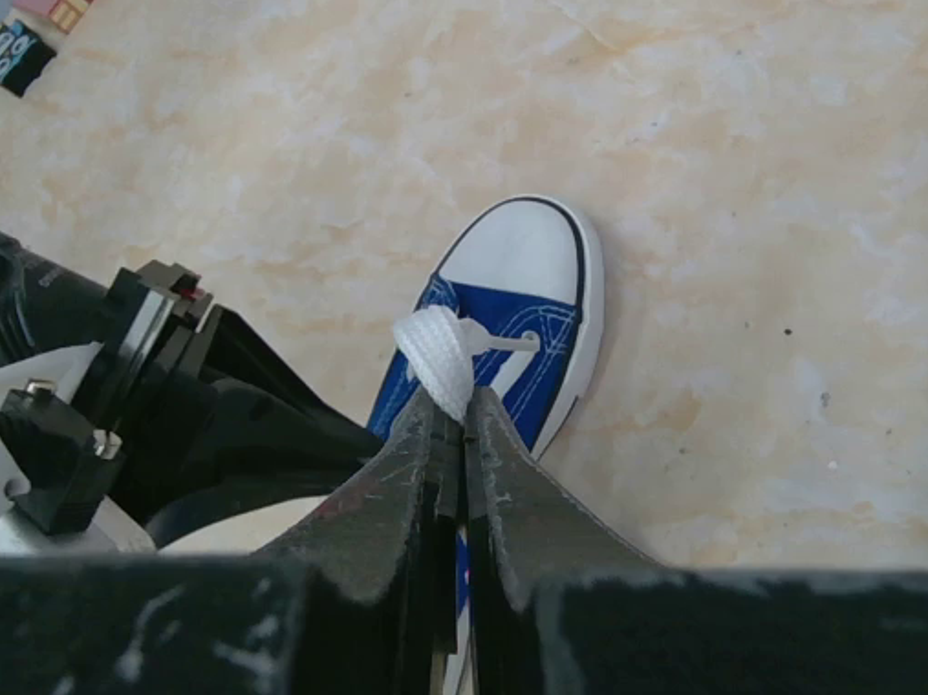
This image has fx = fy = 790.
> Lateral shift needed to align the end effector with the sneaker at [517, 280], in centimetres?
2.0 centimetres right to line up with the sneaker at [517, 280].
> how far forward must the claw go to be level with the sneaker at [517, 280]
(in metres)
0.145 metres more.
